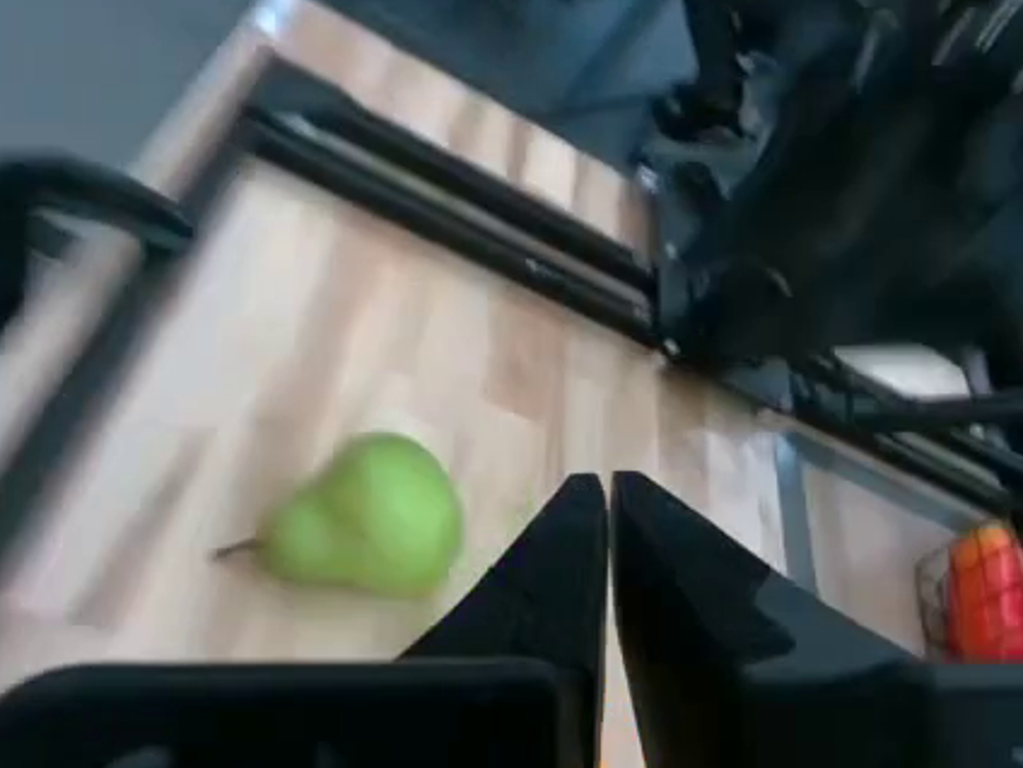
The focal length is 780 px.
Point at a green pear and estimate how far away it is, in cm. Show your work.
Location: (363, 532)
Edges: (288, 500), (460, 524)
Size in the image = sqrt((460 - 288)**2 + (524 - 500)**2) = 174 px
True size ~ 7.7 cm
Distance = focal length * true size / size in the image = 780 * 7.7 / 174 = 34.5 cm
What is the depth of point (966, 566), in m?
0.559
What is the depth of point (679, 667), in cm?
7.1
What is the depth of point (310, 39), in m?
0.583
